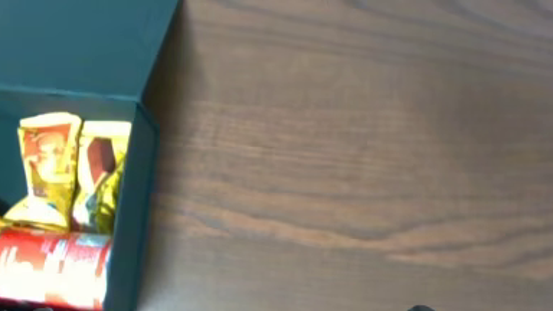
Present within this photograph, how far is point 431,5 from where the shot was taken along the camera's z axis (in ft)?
1.62

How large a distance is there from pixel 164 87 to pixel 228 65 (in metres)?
0.07

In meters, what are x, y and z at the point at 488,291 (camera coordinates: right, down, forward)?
(0.183, 0.119, 0.424)

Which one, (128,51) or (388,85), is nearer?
(128,51)

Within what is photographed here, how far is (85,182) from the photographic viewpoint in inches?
15.76

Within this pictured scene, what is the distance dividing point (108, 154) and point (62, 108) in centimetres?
5.7

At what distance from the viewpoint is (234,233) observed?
42.6 centimetres

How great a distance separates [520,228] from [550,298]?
2.51 inches

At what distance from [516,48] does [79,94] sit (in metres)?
0.41

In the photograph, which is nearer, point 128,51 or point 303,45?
point 128,51

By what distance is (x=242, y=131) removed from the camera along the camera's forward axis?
0.45 m

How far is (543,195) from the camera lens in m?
0.45

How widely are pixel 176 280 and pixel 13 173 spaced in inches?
7.49

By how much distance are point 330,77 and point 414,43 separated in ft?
0.29

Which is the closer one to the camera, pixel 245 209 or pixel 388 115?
pixel 245 209

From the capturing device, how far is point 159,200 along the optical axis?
1.412 ft

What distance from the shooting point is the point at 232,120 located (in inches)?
17.85

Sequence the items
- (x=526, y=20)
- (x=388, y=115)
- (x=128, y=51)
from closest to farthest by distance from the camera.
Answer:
1. (x=128, y=51)
2. (x=388, y=115)
3. (x=526, y=20)

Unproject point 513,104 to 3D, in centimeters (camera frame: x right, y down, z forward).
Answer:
(22.2, -4.8, 47.0)

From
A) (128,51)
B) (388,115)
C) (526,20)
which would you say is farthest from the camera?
(526,20)

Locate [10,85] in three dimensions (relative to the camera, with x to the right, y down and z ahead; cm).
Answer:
(-22.2, -5.9, 36.8)

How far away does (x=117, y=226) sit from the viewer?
1.152 ft

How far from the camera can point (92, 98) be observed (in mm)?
371
